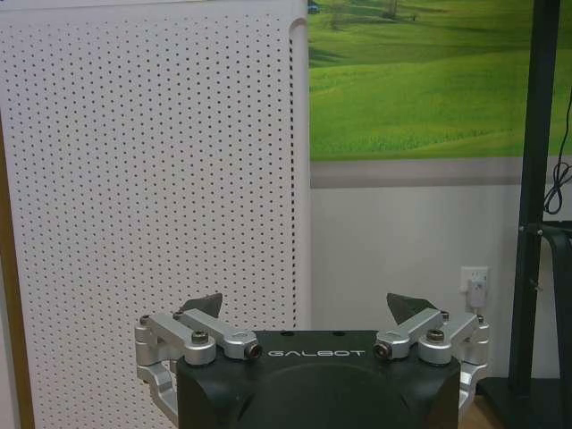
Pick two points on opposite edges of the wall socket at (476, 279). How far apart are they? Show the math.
True span ~ 8.2 cm
Opposite edges: (460, 279), (488, 279)
Span in the image = 488 - 460 = 28 px
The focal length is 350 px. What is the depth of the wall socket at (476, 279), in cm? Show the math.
Depth = focal length * true span / span in the image = 350 * 8.2 / 28 = 102.5 cm
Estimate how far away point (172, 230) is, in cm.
61.4
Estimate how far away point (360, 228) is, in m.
1.106
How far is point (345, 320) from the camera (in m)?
1.144
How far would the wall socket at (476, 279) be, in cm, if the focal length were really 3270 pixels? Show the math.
Depth = focal length * true span / span in the image = 3270 * 8.2 / 28 = 957.6 cm
